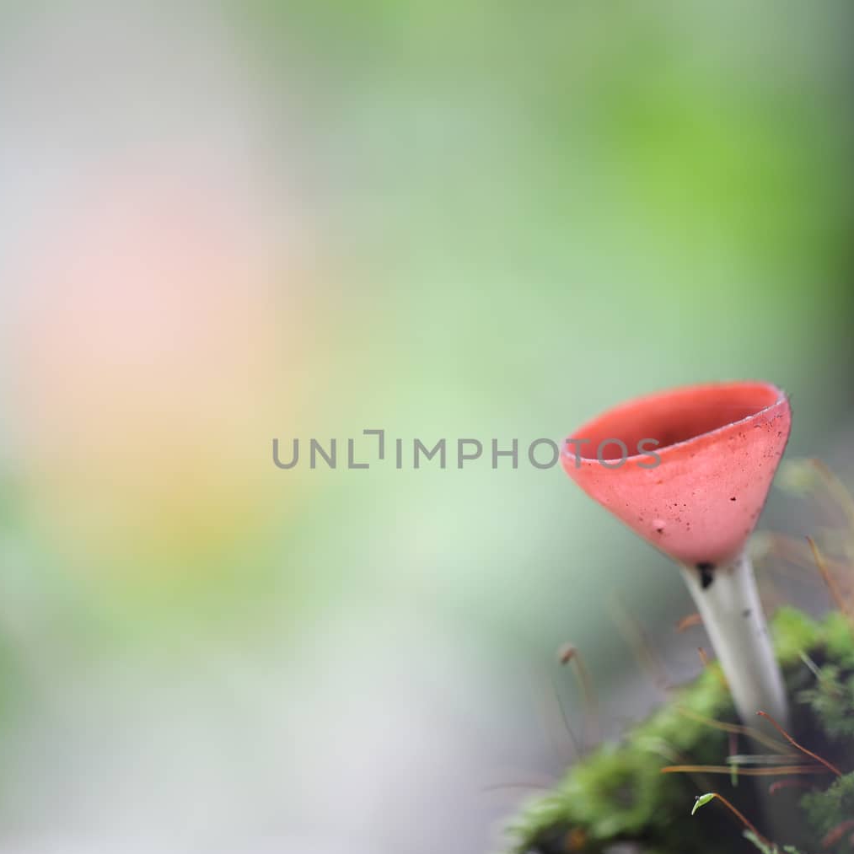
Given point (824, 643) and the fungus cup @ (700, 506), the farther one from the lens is point (824, 643).
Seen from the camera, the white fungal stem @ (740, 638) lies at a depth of 0.095 m.
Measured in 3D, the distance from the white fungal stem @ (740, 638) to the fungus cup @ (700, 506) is 0.017 m.
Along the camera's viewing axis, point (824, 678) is 0.102 m out.
